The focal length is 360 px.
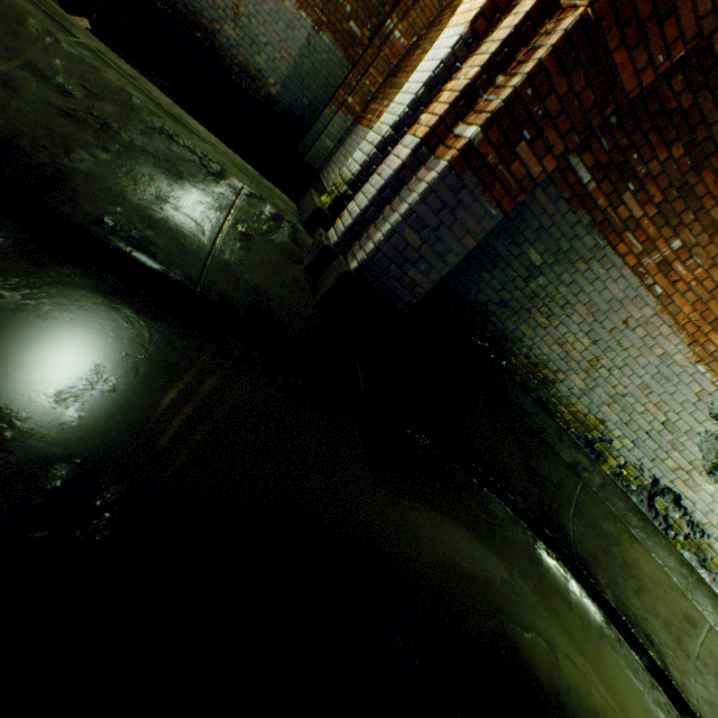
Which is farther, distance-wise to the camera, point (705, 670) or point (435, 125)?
point (705, 670)

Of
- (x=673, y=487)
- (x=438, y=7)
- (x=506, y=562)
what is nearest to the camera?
(x=506, y=562)

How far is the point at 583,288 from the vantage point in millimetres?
3920

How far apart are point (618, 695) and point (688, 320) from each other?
356cm

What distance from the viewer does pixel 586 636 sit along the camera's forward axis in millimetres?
2658

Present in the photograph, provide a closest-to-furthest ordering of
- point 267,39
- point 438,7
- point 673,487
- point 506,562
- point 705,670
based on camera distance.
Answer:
point 506,562
point 705,670
point 673,487
point 438,7
point 267,39

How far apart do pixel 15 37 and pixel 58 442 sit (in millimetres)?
2399

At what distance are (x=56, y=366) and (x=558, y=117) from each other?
3.17m

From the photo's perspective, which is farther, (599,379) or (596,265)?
(599,379)

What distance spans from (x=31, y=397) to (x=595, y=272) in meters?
4.58

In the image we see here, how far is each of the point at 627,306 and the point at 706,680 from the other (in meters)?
3.57

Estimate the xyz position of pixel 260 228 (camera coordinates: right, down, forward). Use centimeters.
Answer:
(-76, -101, 277)

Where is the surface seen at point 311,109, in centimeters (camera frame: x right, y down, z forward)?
(-91, -475, 683)

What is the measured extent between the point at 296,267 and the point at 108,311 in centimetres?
154

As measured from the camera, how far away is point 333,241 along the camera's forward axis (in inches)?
118

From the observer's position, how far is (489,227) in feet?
9.32

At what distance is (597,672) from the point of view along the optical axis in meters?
2.41

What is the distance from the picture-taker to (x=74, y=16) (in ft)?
15.0

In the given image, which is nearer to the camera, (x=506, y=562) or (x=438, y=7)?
(x=506, y=562)

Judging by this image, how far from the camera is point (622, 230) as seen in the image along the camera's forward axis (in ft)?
11.9

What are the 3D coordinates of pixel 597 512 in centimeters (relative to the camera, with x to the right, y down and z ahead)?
(277, 178, 416)

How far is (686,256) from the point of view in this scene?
3.68 meters

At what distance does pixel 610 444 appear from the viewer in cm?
440
